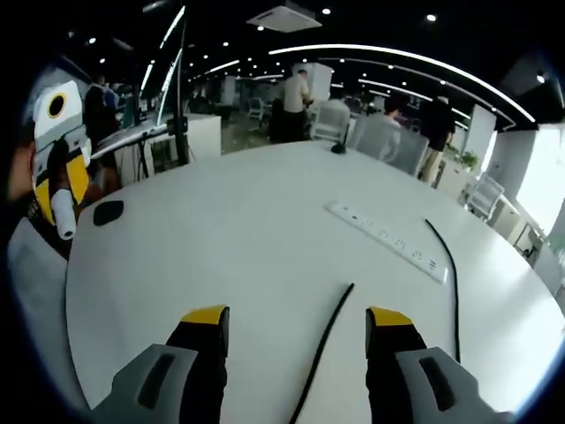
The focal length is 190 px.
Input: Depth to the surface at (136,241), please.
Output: 0.256 meters
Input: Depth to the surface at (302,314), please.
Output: 0.209 meters
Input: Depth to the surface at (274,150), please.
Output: 0.722 meters
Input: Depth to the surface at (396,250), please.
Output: 0.321 meters
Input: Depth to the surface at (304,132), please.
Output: 3.284 meters
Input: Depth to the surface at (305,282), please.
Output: 0.250 meters
